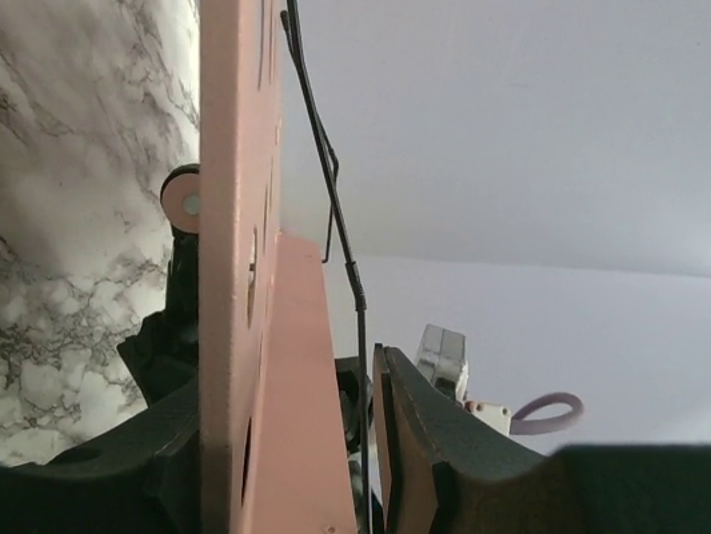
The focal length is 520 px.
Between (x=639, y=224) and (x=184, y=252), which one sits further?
(x=639, y=224)

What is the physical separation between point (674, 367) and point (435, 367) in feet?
3.201

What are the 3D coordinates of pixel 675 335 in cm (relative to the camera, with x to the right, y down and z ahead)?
(63.3, 13.6, 103.4)

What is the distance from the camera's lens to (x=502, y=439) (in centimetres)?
8.1

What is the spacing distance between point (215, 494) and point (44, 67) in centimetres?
26.8

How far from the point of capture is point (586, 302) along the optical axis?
1.058m

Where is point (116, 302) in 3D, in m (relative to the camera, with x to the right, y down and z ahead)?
(-0.164, 0.024, 0.353)

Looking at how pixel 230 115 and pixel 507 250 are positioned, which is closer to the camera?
pixel 230 115

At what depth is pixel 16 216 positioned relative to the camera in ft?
0.817

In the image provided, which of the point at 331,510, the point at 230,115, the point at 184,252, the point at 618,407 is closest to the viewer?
the point at 230,115

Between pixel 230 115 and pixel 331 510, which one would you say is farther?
pixel 331 510

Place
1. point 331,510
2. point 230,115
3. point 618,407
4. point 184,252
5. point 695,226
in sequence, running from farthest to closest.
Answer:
point 618,407, point 695,226, point 184,252, point 331,510, point 230,115

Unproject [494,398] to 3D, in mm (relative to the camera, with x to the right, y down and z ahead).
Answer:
(266, 252, 997)

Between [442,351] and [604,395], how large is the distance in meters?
0.882

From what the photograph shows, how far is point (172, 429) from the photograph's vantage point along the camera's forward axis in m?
0.083

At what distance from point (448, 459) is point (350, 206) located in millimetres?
821

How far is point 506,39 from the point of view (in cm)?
51.4

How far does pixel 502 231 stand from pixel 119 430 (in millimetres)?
905

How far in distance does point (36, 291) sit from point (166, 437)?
232 millimetres

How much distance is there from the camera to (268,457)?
0.469 feet

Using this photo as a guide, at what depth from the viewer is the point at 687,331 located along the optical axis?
103.6 cm

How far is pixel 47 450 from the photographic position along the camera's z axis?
28.1 cm

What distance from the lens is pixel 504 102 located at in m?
0.603
